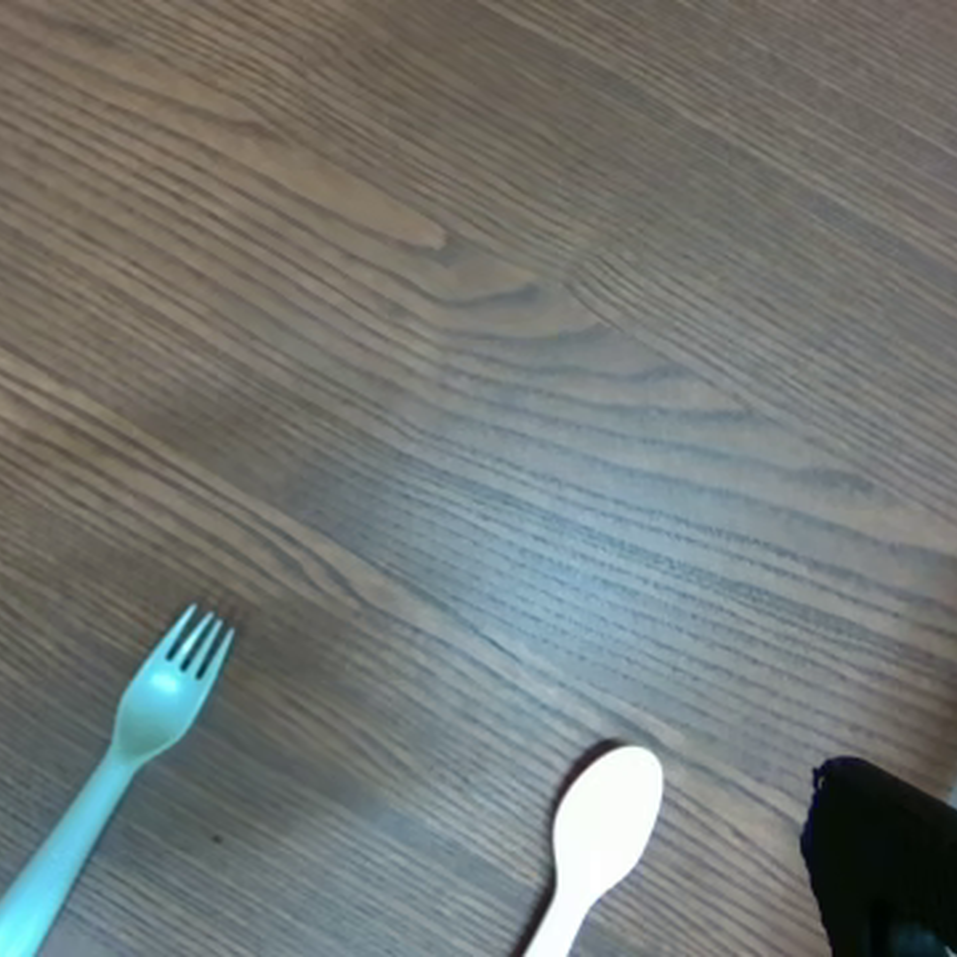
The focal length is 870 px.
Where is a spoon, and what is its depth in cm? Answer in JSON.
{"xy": [610, 806], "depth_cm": 30.5}
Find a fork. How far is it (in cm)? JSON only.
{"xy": [171, 681], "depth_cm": 29.7}
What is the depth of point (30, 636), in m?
0.30
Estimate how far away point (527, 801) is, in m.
0.31
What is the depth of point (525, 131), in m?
0.33
